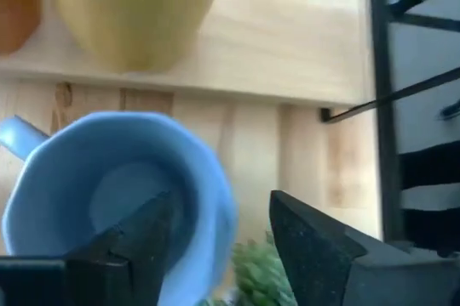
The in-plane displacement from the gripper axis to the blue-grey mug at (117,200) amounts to 0.068 m left and 0.040 m down.
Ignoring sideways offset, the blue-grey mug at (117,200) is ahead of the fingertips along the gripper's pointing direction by 0.074 m.
